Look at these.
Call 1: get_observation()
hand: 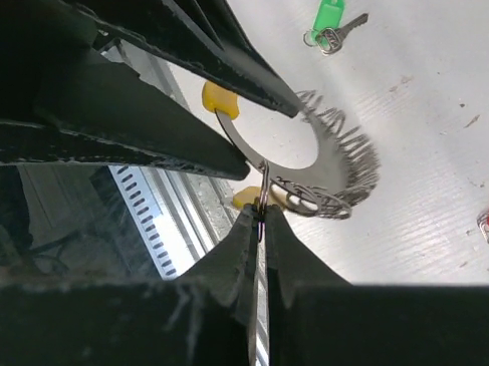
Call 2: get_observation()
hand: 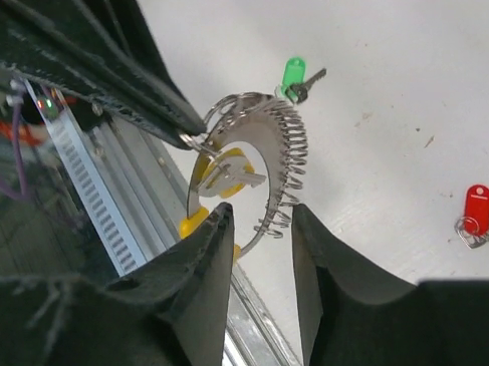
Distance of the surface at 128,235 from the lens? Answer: Roughly 46.8 centimetres
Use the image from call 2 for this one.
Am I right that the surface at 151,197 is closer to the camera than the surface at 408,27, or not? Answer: No
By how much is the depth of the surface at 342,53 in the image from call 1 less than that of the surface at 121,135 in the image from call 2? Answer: 13.5 centimetres
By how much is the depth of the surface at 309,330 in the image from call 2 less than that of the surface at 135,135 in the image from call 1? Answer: 2.3 centimetres
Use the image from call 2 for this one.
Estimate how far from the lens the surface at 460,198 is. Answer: Roughly 36.1 centimetres
